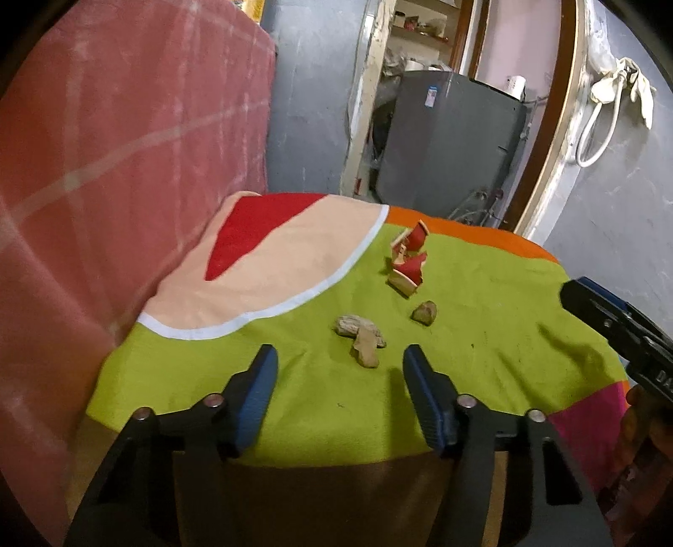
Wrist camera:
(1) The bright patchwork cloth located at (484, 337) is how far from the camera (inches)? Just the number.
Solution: 7.0
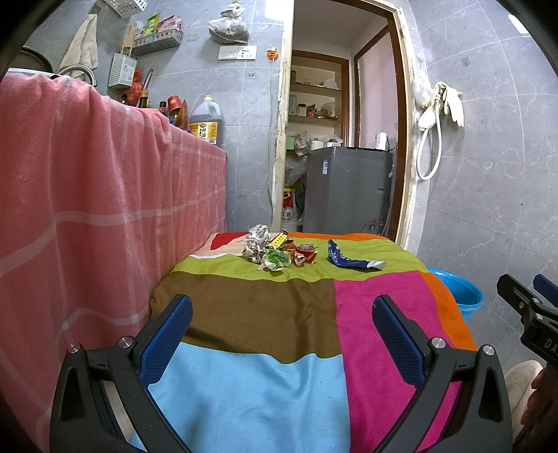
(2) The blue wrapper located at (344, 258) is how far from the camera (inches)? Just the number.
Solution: 17.0
